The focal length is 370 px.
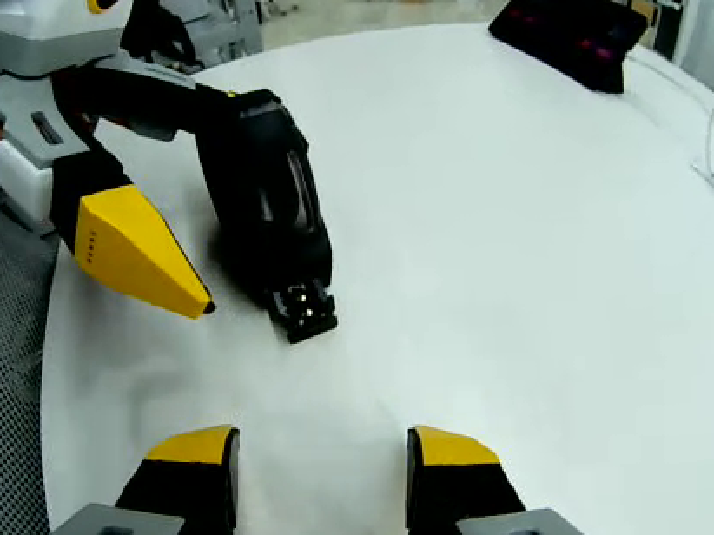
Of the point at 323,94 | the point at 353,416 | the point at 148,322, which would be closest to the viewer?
the point at 353,416

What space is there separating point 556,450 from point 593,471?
0.022m

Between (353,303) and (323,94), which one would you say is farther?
(323,94)

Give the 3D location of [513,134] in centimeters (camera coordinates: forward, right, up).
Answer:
(26.8, 13.0, 10.6)

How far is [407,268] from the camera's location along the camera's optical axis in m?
0.193

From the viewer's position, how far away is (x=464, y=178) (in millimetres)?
237

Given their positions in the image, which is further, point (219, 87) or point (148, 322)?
point (219, 87)

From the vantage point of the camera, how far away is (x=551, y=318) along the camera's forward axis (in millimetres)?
167

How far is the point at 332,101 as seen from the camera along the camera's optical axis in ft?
1.064

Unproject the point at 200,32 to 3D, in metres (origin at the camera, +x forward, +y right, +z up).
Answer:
(0.963, -0.509, 0.787)

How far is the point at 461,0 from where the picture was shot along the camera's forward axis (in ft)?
9.701

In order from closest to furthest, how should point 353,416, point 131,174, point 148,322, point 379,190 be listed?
point 353,416
point 148,322
point 379,190
point 131,174

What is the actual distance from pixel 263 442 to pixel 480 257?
14.2 cm

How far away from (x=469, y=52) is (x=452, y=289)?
372 mm

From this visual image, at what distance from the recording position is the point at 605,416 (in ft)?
0.432

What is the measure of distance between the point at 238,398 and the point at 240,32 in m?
1.148

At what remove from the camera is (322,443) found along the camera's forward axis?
0.452ft

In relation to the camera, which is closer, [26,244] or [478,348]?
[478,348]

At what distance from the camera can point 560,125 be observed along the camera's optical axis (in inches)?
10.92

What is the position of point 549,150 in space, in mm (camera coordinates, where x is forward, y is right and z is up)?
(253, 155, 89)

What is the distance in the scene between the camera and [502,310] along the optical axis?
173mm

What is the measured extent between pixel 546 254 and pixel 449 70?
0.888 feet

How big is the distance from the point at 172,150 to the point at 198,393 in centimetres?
23.9
